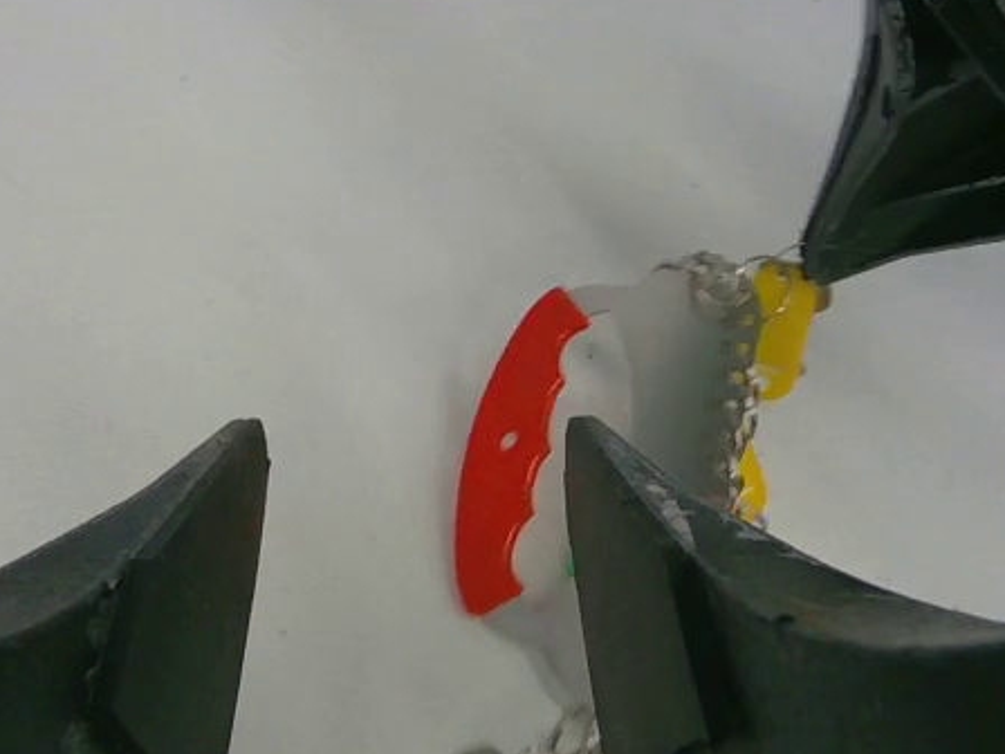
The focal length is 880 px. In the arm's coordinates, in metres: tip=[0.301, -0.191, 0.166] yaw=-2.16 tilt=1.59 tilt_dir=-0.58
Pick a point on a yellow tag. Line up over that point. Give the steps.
Yellow tag: at (788, 297)
Where the gripper would land: (372, 714)
Offset right in the picture: about 0.128 m
Offset up in the picture: about 0.109 m
Picture right, in the arm's axes = (cos(yaw), sin(yaw)) = (cos(-2.16), sin(-2.16)) = (-0.556, -0.831)
Picture up, in the arm's axes = (-sin(yaw), cos(yaw)) = (0.831, -0.556)
Move = offset right * picture right + offset up * picture up = 0.128 * (-0.556, -0.831) + 0.109 * (0.831, -0.556) = (0.019, -0.167) m
Goal = tip + move = (0.301, -0.191) + (0.019, -0.167) = (0.320, -0.358) m
Distance to move = sqrt(0.019^2 + (-0.167)^2) = 0.168 m
Lined up before moving (within 0.02 m)? 0.168 >= 0.02, so no
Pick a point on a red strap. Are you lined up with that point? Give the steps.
Red strap: at (510, 443)
Where the gripper would land: (372, 714)
Offset right in the picture: about 0.047 m
Offset up in the picture: about 0.093 m
Picture right, in the arm's axes = (cos(yaw), sin(yaw)) = (cos(-2.16), sin(-2.16)) = (-0.556, -0.831)
Picture up, in the arm's axes = (-sin(yaw), cos(yaw)) = (0.831, -0.556)
Move = offset right * picture right + offset up * picture up = 0.047 * (-0.556, -0.831) + 0.093 * (0.831, -0.556) = (0.051, -0.091) m
Goal = tip + move = (0.301, -0.191) + (0.051, -0.091) = (0.352, -0.282) m
Distance to move = sqrt(0.051^2 + (-0.091)^2) = 0.104 m
Lined up (within 0.02 m)? 0.104 >= 0.02, so no
